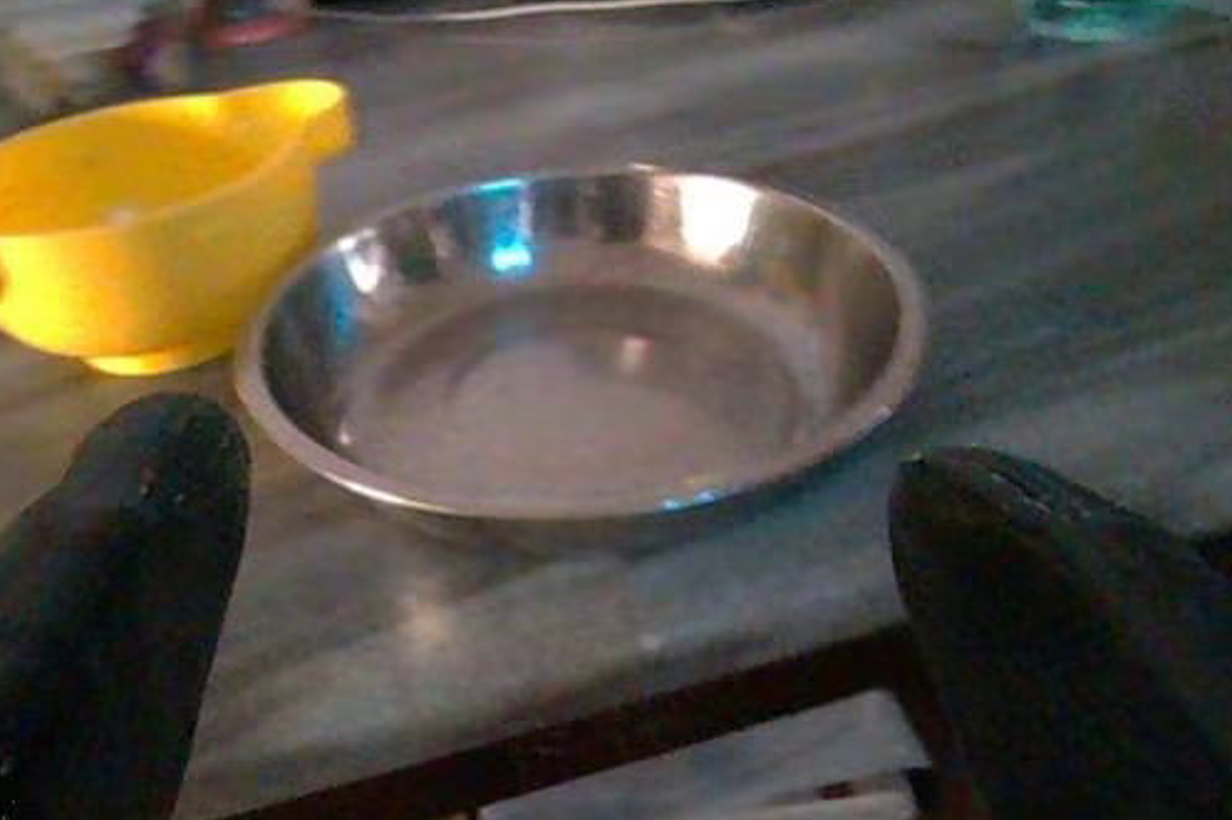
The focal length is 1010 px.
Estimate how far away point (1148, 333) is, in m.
0.255
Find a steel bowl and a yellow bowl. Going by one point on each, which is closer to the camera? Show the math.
Steel bowl: at (608, 355), depth ≈ 27.0 cm
Yellow bowl: at (117, 236), depth ≈ 24.4 cm
Compare the depths: 24.4 < 27.0
Answer: yellow bowl
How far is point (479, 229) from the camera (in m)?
0.296
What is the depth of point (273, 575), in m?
0.217
